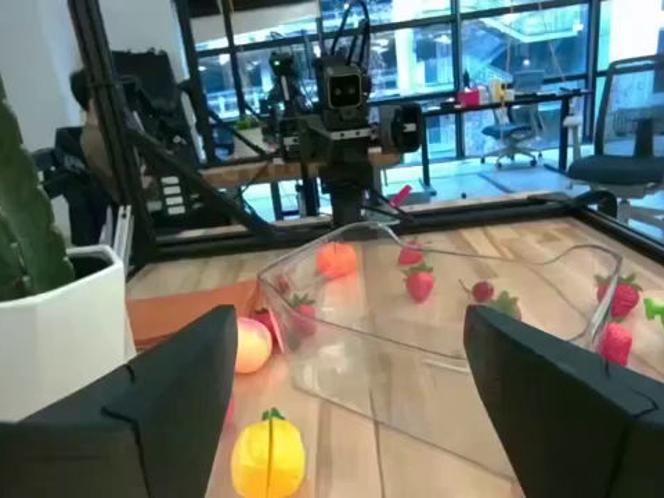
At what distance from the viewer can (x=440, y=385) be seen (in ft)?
0.939

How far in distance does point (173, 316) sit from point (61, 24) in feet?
10.979

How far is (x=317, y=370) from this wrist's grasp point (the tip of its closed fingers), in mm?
267

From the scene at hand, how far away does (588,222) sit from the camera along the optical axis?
0.703 metres

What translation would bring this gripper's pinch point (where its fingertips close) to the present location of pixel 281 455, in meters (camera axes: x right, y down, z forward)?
(-0.039, 0.110, 0.169)

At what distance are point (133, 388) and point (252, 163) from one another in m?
1.674

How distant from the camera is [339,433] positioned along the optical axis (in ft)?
1.120

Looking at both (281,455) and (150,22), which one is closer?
(281,455)

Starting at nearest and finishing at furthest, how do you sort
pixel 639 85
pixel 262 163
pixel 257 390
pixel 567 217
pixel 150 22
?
pixel 257 390
pixel 567 217
pixel 262 163
pixel 639 85
pixel 150 22

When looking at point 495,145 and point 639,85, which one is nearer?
point 639,85

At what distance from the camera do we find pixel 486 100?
3422 mm

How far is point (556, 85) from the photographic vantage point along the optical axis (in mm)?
3650

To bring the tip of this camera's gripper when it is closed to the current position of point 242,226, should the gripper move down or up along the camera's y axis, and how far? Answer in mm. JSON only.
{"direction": "up", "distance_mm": 58}

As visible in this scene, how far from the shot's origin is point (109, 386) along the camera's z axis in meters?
0.065

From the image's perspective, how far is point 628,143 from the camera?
2.503 m

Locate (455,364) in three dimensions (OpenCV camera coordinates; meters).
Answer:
(0.073, 0.069, 0.270)

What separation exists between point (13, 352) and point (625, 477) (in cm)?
36.3

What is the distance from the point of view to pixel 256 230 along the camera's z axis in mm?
788

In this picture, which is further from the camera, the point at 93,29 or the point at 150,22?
the point at 150,22

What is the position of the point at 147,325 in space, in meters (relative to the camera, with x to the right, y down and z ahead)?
(-0.222, 0.092, 0.536)

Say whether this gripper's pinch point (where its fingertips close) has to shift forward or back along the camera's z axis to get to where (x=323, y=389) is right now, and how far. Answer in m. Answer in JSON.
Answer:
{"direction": "forward", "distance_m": 0.264}

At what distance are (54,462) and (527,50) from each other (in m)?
4.217

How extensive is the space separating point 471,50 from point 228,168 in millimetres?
2798

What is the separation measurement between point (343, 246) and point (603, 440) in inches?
18.66

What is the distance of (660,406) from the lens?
6.2 cm

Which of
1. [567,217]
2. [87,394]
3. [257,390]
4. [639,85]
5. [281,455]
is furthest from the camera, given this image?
[639,85]

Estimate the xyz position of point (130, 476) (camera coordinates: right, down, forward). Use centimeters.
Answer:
(-2.5, 2.8, 5.5)
